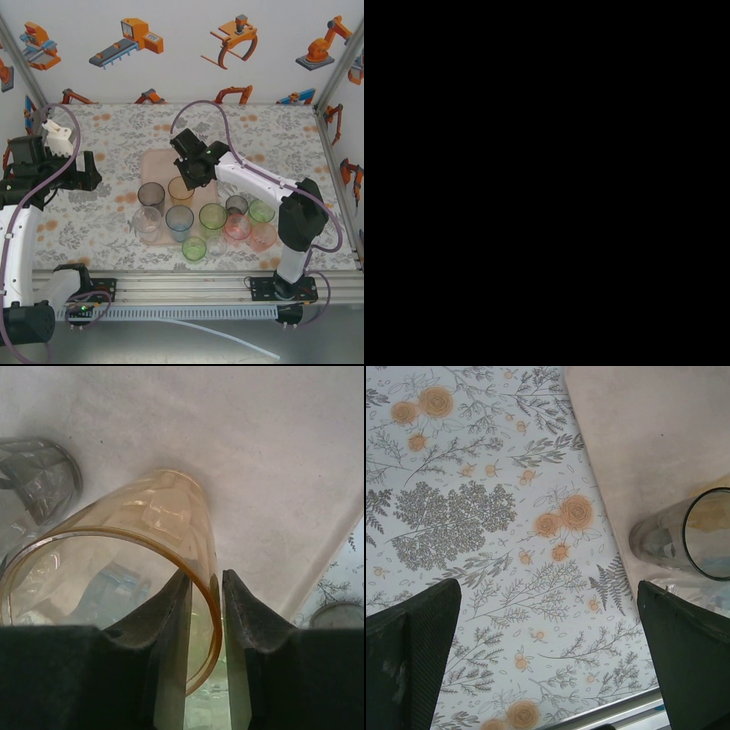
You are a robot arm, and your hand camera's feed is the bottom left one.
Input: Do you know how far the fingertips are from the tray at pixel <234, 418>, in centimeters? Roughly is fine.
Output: 12 centimeters
